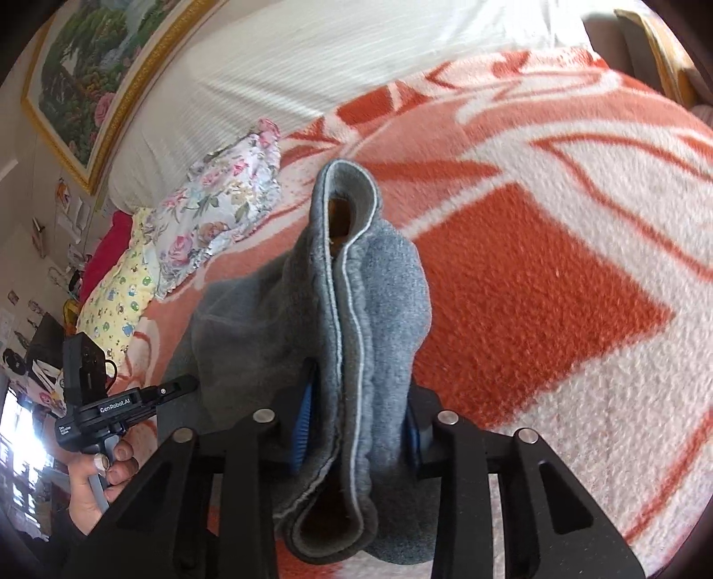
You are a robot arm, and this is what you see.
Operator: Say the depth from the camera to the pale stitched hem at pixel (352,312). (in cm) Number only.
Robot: 9.8
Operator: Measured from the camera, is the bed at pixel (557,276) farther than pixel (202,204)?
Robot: no
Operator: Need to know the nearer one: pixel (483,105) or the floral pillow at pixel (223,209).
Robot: pixel (483,105)
